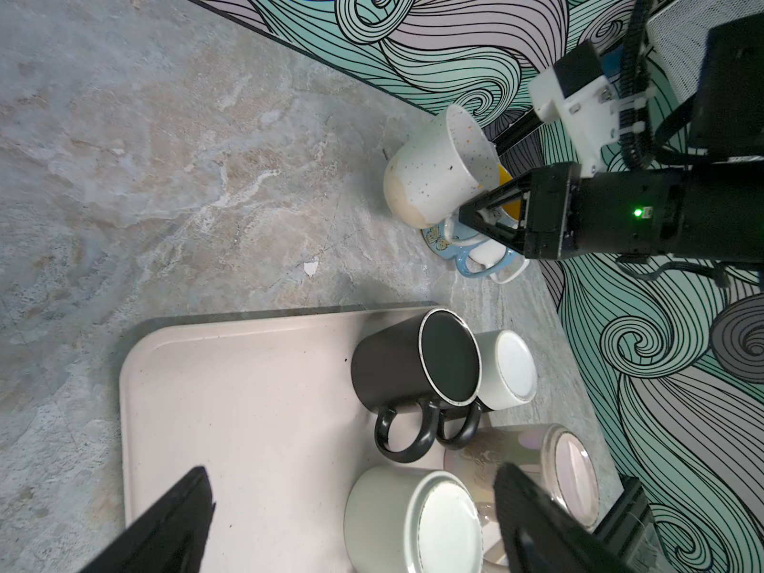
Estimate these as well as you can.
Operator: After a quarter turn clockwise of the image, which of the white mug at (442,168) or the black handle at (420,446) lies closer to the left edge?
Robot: the black handle
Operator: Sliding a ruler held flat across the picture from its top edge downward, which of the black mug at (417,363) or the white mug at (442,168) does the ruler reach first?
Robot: the white mug
